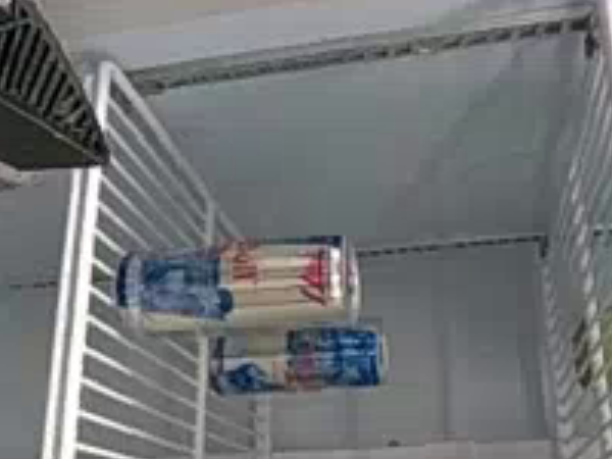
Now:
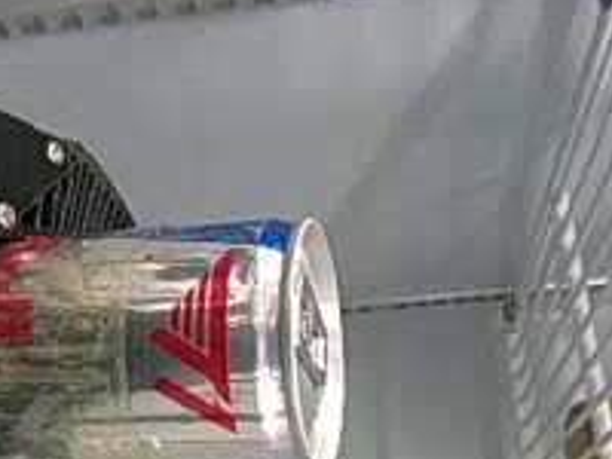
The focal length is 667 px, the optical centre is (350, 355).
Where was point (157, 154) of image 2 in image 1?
[300, 141]
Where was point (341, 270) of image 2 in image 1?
[417, 218]
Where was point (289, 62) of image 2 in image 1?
[392, 86]
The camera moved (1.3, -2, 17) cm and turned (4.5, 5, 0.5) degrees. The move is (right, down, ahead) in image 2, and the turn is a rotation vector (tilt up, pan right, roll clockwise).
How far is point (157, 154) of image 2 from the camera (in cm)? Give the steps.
Match in image 1: (300, 141)
Lens distortion: small
Corrected for the turn = (300, 141) rotated by (-4.5, -5, -0.5) degrees = (241, 196)
Disparity in x = 241 - 157 = 84 px
Pixels from centre = 241 - 350 = -109 px
Depth = (focal length · move right - pixels from centre · move ahead) / disparity = (667 · 1.3 - (-109) · 17) / 84 = (867.1 - (-1853)) / 84 = 2720.1 / 84 = 32.4 cm
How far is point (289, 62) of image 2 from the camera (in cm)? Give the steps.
Match in image 1: (392, 86)
Lens distortion: small
Corrected for the turn = (392, 86) rotated by (-4.5, -5, -0.5) degrees = (331, 145)
Disparity in y = 145 - 62 = 83 px
Pixels from centre = 145 - 355 = -210 px
Depth = (focal length · move down - pixels from centre · move ahead) / disparity = (667 · (-2) - (-210) · 17) / 83 = (-1334 - (-3570)) / 83 = 2236 / 83 = 26.9 cm
